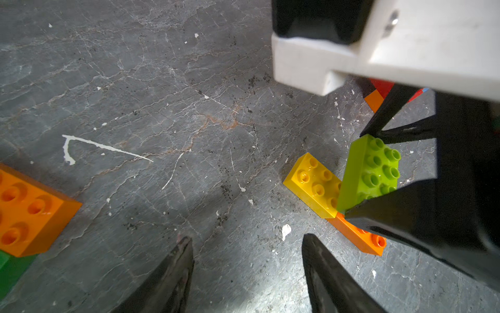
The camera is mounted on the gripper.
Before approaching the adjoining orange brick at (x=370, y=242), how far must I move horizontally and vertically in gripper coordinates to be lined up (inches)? Move 4.1 inches right and 1.8 inches down.
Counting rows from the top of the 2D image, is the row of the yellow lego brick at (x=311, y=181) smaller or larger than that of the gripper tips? The row number is smaller for the yellow lego brick at (x=311, y=181).
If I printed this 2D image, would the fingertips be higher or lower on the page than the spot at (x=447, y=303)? The fingertips are higher in the 2D image.
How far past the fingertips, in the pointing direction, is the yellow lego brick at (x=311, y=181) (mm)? Close to 63 millimeters.
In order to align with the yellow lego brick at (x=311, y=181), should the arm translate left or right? For the yellow lego brick at (x=311, y=181), it's right.
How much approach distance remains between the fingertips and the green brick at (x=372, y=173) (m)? Looks like 0.048 meters.
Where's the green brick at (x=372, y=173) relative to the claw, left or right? I'd say right.
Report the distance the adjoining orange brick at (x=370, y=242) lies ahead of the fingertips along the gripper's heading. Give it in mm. Estimated 37 millimeters.
